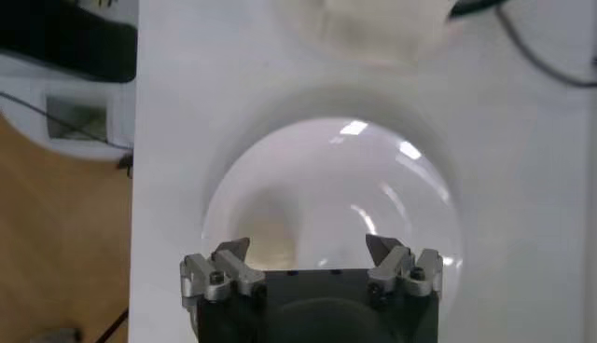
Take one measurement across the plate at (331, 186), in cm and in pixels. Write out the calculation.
Actual size ≈ 29.0 cm
Edge pixels: (221, 183), (455, 214)
Apparent size = √((455 - 221)² + (214 - 183)²) = 236 px
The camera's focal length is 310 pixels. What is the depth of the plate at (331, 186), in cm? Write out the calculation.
Distance = focal length · actual size / apparent size = 310 · 29.0 / 236 = 38.1 cm
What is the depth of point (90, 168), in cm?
111.6
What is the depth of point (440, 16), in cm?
39.9
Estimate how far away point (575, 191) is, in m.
0.412
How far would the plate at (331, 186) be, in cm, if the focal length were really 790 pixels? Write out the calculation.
Distance = focal length · actual size / apparent size = 790 · 29.0 / 236 = 97.1 cm
